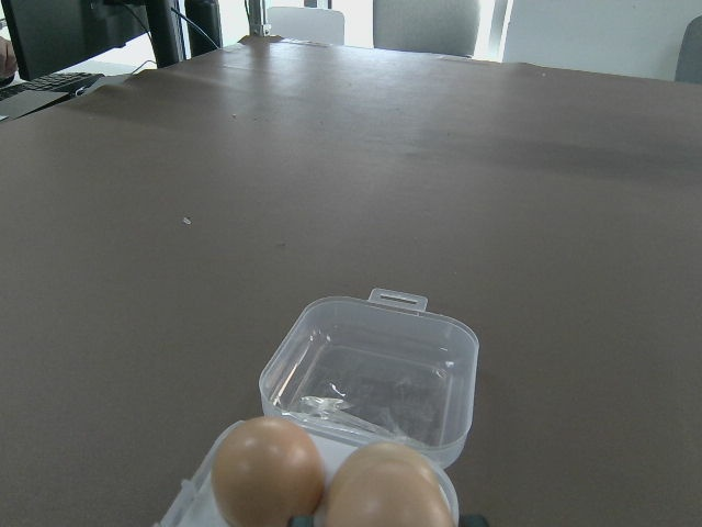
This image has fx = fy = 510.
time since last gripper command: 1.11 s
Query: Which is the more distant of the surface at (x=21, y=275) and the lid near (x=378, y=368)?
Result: The surface at (x=21, y=275)
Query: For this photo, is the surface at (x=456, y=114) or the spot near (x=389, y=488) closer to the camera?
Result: The spot near (x=389, y=488)
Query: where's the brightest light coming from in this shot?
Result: It's coming from the background at the top of the frame, behind the chairs.
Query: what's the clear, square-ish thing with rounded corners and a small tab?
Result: an open clear plastic case
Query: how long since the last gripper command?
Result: It's been 1.11 s since the last gripper command.
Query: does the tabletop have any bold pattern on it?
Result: No, it's a mostly plain brown surface with a few tiny specks.
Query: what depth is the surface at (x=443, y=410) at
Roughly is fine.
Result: 27 centimeters
